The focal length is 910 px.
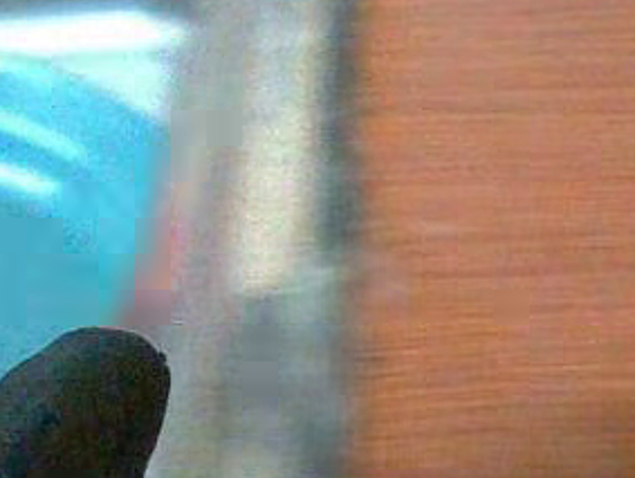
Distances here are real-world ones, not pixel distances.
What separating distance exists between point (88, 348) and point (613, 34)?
13.1 centimetres

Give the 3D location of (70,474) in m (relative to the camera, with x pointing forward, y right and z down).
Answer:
(0.078, -0.021, 0.020)

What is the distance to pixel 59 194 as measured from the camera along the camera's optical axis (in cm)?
33.1

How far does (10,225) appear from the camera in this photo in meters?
0.329

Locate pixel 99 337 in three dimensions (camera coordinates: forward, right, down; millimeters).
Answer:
(97, -23, 11)

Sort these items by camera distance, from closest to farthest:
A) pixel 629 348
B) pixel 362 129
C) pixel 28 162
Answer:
pixel 629 348 → pixel 362 129 → pixel 28 162

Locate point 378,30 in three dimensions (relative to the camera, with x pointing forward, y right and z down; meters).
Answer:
(0.186, 0.013, -0.043)

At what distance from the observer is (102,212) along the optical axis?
1.061ft

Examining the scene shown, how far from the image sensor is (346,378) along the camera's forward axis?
0.418 feet

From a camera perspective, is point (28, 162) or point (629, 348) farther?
point (28, 162)

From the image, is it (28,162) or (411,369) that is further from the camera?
(28,162)

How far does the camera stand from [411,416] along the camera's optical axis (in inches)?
4.92

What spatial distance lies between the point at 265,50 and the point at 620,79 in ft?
0.226

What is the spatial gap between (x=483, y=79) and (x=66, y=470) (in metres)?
0.122

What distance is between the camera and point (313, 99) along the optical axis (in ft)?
0.552

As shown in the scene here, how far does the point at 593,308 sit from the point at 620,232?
17mm

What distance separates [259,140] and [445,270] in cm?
4.2

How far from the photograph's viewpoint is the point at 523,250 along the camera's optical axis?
0.471 feet

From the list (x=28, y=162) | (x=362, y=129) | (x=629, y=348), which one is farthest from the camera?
(x=28, y=162)

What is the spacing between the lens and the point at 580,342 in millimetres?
130

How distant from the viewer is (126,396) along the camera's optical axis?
9.2 centimetres
